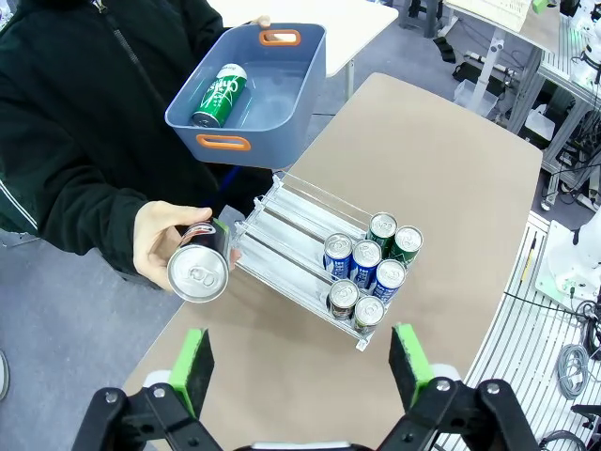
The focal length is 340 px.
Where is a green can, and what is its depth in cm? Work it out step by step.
Location: (408, 243)
Opposite edges: (395, 238), (418, 251)
Size in pixels = sqrt((418 - 395)^2 + (251 - 238)^2) = 26 px
True size: about 4.7 cm
Distance from the camera = focal length * true size / size in pixels = 340 * 4.7 / 26 = 61.5 cm
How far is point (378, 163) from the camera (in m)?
0.83
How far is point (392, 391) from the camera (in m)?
0.60
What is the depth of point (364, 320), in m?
0.55
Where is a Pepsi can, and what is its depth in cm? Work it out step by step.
Location: (368, 251)
Opposite edges: (352, 259), (375, 268)
Size in pixels = sqrt((375 - 352)^2 + (268 - 259)^2) = 25 px
True size: about 4.3 cm
Distance from the camera = focal length * true size / size in pixels = 340 * 4.3 / 25 = 58.5 cm
